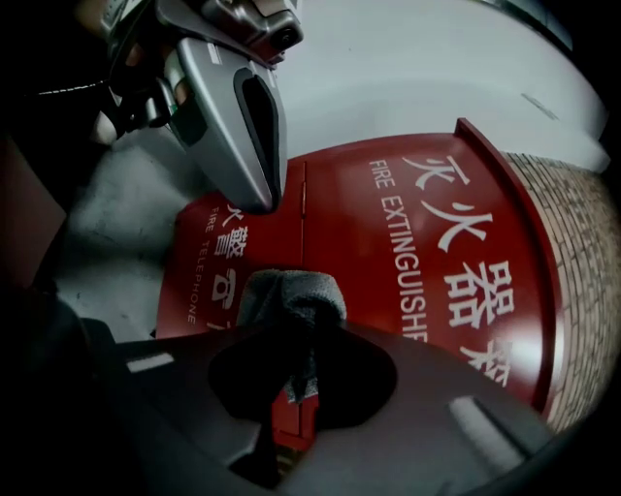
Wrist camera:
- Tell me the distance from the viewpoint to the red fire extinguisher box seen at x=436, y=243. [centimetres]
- about 9.1 centimetres
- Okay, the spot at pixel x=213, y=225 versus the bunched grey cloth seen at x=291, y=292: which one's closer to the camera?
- the bunched grey cloth seen at x=291, y=292
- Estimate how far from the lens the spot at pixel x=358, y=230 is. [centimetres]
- about 12.0 centimetres
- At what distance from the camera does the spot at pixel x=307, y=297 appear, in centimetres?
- about 9.3 centimetres
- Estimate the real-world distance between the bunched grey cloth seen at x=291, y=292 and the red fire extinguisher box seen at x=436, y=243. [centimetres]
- about 11.4 centimetres
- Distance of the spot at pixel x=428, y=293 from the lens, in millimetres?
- about 83 millimetres
